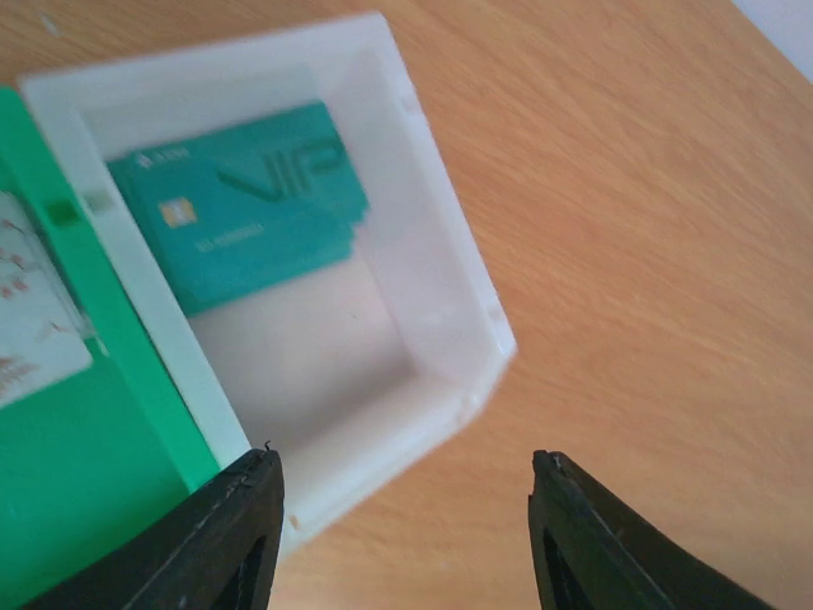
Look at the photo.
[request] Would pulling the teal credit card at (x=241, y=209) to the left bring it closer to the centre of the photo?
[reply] No.
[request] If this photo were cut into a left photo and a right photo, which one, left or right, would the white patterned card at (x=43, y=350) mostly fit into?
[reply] Left.
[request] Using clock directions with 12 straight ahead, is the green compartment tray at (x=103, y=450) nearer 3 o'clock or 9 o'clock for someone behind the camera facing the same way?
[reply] 9 o'clock.
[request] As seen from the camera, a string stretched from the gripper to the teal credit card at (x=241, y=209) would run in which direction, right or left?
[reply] Left.
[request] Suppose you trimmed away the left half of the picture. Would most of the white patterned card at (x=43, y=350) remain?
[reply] No.
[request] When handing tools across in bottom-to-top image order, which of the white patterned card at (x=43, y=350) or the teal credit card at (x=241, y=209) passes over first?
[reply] The white patterned card.
